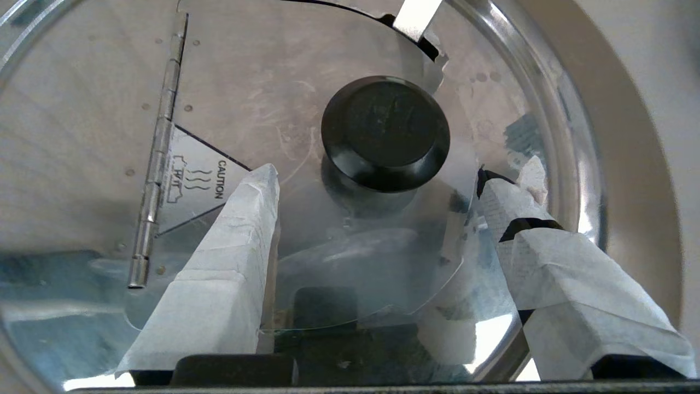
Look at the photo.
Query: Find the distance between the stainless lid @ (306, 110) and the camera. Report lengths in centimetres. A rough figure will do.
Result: ~11 cm
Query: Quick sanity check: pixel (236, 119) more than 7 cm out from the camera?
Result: yes
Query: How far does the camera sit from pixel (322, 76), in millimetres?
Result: ~116 mm
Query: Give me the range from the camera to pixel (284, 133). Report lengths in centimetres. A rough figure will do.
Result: ~11 cm
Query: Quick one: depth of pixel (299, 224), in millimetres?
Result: ~101 mm
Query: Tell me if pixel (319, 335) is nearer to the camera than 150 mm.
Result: yes
